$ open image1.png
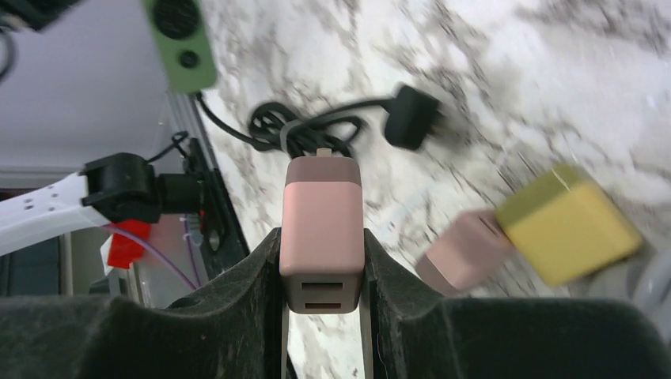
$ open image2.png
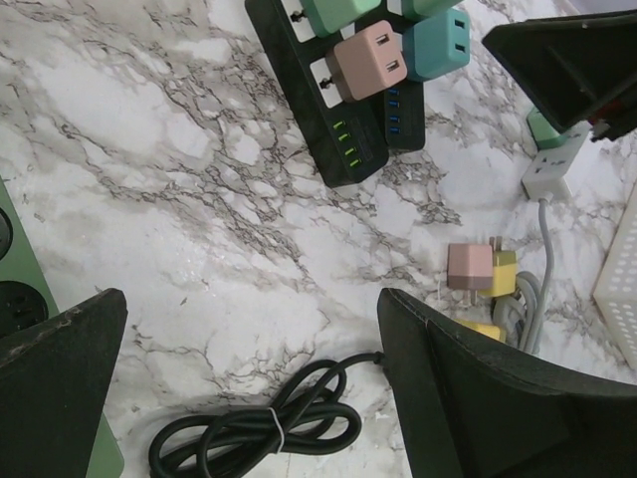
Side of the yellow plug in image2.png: right.
